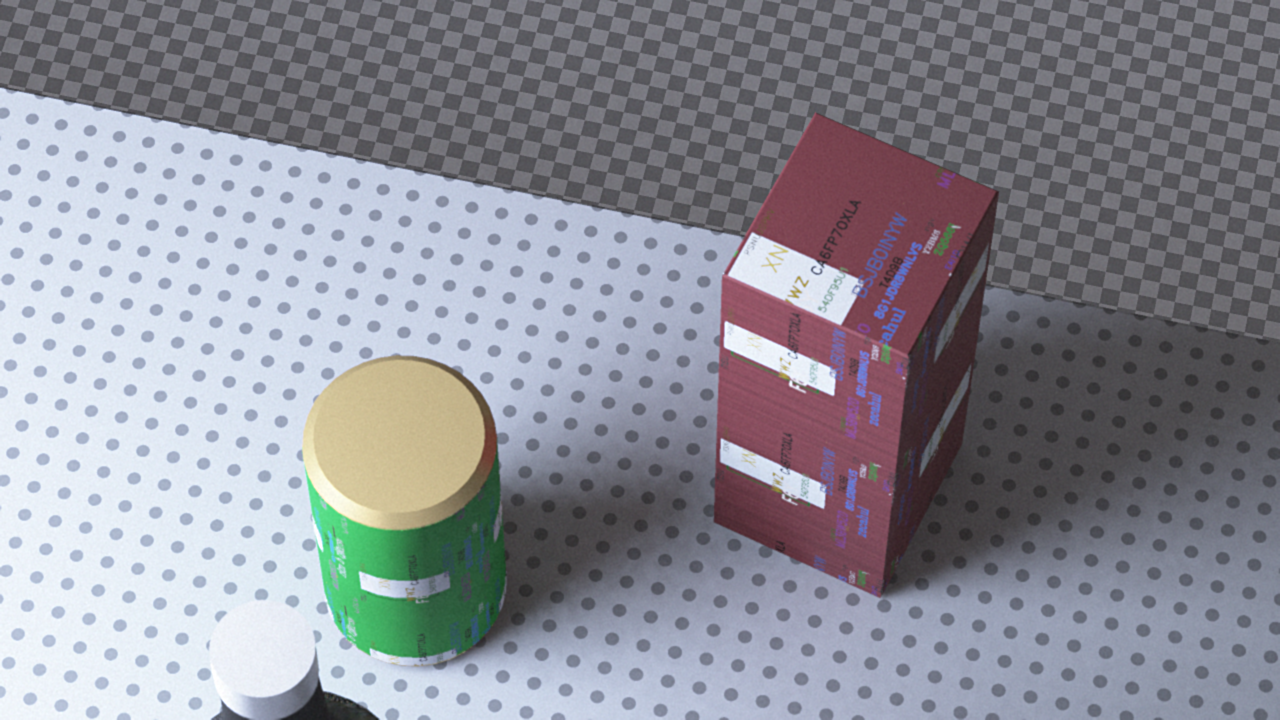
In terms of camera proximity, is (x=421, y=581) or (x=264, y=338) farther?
(x=264, y=338)

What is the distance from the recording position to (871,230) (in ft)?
4.593

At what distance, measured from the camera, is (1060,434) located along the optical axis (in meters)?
1.574

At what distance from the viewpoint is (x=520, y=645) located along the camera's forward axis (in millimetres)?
1534

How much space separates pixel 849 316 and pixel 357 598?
0.717 ft

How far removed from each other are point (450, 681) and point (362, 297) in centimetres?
16.2

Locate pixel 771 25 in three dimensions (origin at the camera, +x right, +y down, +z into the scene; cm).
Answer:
(7.8, -19.9, 252.6)

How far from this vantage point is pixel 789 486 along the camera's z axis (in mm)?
1501

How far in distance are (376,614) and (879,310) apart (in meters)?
0.226

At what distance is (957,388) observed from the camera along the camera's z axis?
59.19 inches

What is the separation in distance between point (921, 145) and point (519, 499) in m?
0.965

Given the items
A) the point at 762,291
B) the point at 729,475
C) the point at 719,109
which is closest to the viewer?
the point at 762,291

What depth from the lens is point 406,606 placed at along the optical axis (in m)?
1.481

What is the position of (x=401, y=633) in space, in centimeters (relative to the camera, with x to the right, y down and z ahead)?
(-8.4, 9.7, 150.1)

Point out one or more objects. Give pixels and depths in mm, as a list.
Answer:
- can (407,509): 1424 mm

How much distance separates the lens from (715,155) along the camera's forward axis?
8.150 feet

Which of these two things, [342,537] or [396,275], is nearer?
[342,537]

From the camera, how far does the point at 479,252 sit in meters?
1.611
